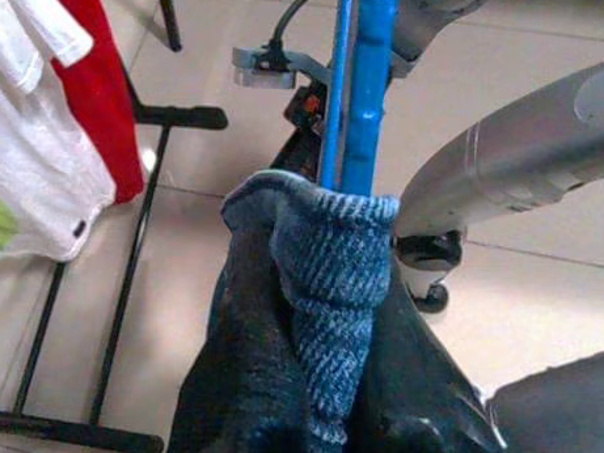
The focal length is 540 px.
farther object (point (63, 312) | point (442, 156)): point (63, 312)
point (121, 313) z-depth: 978 mm
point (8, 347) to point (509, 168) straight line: 928 mm
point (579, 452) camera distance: 382 mm
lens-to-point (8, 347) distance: 959 mm
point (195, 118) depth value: 1093 mm
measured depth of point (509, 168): 484 mm
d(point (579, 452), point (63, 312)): 894 mm
